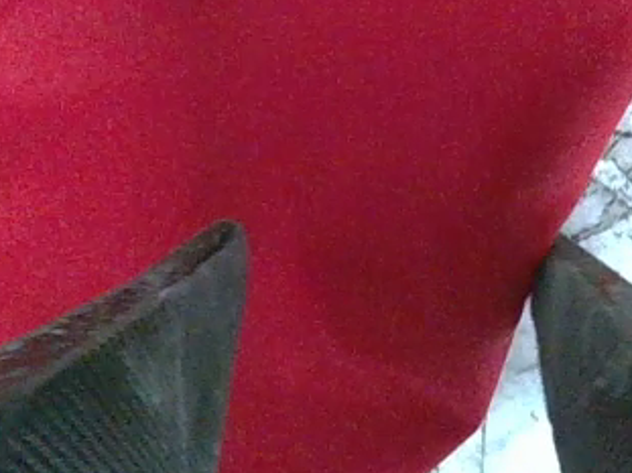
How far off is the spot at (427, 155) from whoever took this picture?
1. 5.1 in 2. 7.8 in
1. 5.1 in
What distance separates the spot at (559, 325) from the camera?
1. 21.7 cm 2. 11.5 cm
2. 11.5 cm
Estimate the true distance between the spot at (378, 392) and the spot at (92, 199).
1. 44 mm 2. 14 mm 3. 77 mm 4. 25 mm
3. 77 mm
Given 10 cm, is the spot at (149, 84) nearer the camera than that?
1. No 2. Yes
1. No
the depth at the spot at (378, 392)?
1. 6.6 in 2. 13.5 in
1. 6.6 in
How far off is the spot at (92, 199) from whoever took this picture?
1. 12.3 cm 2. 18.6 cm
2. 18.6 cm
